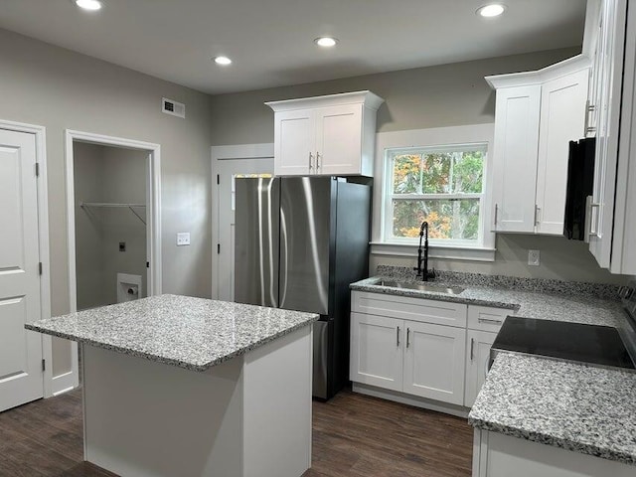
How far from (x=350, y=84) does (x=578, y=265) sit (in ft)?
7.92

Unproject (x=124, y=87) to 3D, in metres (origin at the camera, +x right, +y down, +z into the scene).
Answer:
(-1.70, -1.33, 3.84)

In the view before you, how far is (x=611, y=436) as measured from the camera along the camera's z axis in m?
1.15

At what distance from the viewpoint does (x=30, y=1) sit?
2.59m

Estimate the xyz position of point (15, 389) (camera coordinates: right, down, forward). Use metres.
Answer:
(-2.22, 1.10, 3.19)

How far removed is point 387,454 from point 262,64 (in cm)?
309

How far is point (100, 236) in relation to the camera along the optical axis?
18.9 feet

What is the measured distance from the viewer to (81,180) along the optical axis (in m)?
5.53

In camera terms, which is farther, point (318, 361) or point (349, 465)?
point (318, 361)

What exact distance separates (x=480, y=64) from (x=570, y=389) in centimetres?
278

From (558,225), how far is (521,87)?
3.17 feet

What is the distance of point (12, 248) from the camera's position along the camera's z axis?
3129 millimetres

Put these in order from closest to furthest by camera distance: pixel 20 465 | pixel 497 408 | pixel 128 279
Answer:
1. pixel 497 408
2. pixel 20 465
3. pixel 128 279

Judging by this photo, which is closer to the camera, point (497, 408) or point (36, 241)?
point (497, 408)

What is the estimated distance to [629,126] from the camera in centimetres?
111

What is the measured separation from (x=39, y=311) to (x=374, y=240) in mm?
2745

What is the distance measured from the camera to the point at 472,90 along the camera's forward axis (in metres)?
3.49

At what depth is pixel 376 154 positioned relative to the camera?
3.88 m

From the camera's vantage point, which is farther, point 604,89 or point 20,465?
point 20,465

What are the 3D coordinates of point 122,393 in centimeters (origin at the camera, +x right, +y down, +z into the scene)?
(-101, 80, 226)

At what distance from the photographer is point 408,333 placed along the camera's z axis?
3.26 metres

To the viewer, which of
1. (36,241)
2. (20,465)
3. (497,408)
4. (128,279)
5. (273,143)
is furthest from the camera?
(128,279)

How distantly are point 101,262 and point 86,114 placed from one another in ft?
9.10
